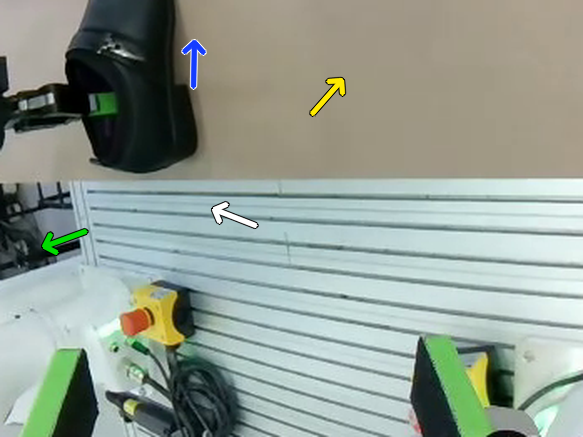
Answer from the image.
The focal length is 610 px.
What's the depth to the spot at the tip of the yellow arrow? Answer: 18.2 inches
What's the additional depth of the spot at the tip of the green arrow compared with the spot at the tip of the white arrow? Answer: 89.6 inches
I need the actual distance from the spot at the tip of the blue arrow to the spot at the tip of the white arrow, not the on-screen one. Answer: 12.0 inches
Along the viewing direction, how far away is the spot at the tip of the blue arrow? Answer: 21.8 inches
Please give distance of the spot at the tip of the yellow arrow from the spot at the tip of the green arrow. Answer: 117.2 inches
